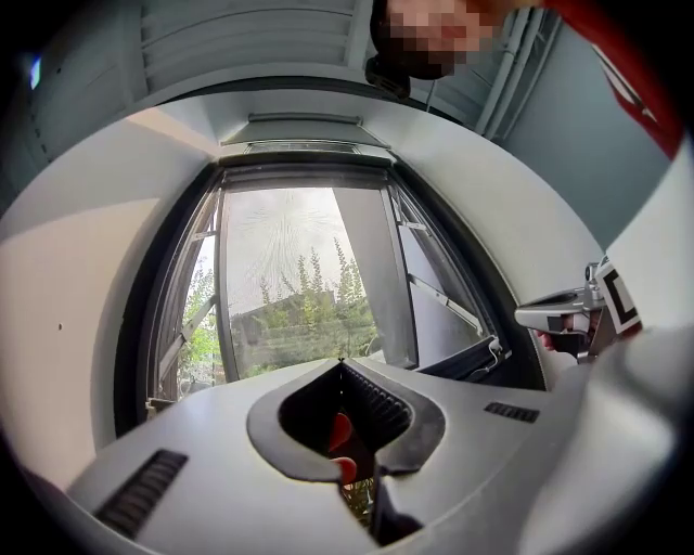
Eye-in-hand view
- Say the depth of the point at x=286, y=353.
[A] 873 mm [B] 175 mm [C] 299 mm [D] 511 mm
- D
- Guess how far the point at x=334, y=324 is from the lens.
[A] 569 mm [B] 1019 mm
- A
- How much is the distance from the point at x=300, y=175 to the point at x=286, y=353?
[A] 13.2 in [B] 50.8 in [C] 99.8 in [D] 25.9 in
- D
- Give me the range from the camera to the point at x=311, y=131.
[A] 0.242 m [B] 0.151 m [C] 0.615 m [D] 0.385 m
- C
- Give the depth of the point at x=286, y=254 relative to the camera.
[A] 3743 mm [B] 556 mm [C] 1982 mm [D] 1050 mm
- B
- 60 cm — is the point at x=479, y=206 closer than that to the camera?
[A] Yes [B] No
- A
